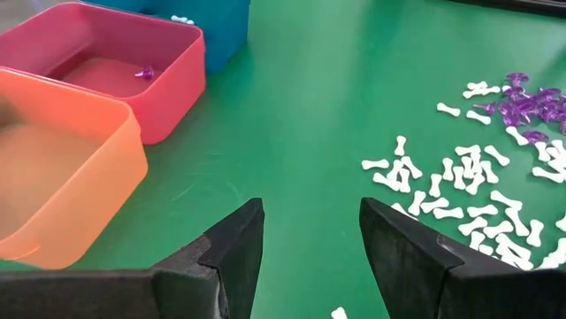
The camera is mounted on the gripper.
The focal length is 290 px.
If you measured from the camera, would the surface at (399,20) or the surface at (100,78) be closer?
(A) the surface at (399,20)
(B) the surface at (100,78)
(B) the surface at (100,78)
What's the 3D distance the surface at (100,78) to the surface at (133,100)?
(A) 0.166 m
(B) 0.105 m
(A) 0.166 m
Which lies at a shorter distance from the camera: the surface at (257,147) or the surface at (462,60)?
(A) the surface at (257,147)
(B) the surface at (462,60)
(A) the surface at (257,147)
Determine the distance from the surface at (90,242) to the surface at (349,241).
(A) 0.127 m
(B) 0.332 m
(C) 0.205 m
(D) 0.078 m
(C) 0.205 m
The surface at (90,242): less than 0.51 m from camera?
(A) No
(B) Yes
(B) Yes
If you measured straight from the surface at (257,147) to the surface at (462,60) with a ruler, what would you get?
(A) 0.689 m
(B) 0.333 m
(B) 0.333 m
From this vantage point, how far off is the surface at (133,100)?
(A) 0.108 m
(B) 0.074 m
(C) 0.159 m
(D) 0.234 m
(D) 0.234 m
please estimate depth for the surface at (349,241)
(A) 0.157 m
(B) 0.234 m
(B) 0.234 m
